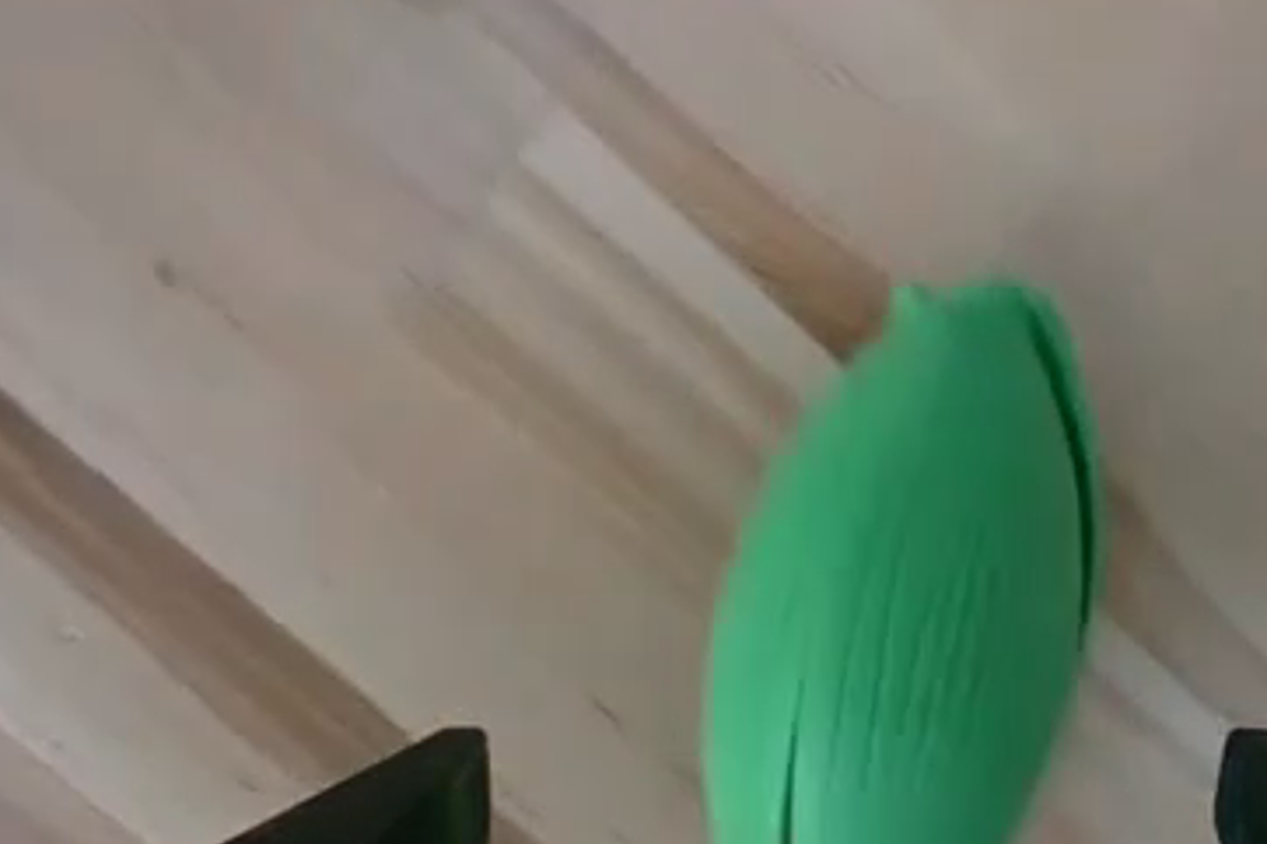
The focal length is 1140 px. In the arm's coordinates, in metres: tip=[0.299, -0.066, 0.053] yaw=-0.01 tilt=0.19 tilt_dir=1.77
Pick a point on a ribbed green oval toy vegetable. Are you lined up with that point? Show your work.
Ribbed green oval toy vegetable: pixel (915, 569)
Where the gripper would land: (869, 699)
Error right in the image ≈ 0.006 m
Error up in the image ≈ 0.015 m
Image right, in the arm's axes = (cos(yaw), sin(yaw)) = (cos(-0.01), sin(-0.01)) = (1.000, -0.010)
Image up, in the arm's axes = (-sin(yaw), cos(yaw)) = (0.010, 1.000)
Move = error right × image right + error up × image up = 0.006 × (1.000, -0.010) + 0.015 × (0.010, 1.000) = (0.006, 0.015) m
New position = tip + move = (0.299, -0.066) + (0.006, 0.015) = (0.305, -0.051) m
Length of the move = √(0.006² + 0.015²) = 0.016 m
Lined up (within 0.02 m)? 0.016 < 0.02, so yes
